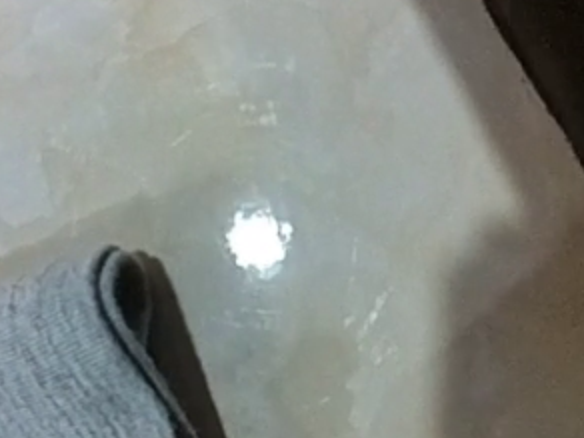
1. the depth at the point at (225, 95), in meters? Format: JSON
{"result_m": 0.123}
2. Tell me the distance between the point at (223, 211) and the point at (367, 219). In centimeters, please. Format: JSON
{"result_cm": 2.5}
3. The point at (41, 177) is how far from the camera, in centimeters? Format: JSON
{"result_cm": 12.6}
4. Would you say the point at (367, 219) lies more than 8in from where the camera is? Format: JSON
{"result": false}
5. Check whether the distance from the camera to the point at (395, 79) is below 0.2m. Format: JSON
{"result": true}
